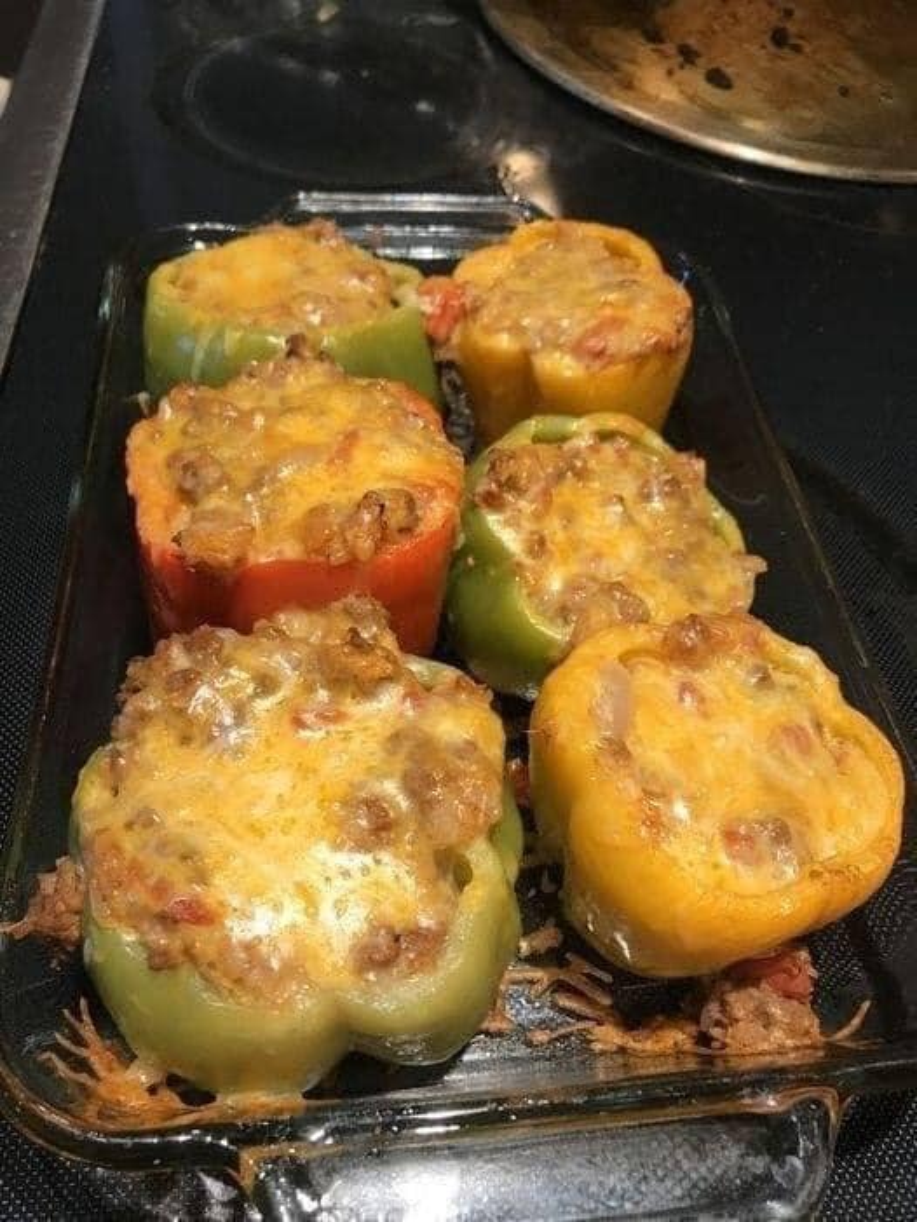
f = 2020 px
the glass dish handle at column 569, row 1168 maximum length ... 0.119 m
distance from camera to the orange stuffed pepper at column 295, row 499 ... 0.490 m
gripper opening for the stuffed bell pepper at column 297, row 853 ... 0.093 m
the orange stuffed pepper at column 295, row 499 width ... 0.080 m
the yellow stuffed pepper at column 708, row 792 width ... 0.084 m
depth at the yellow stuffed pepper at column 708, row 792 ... 0.438 m
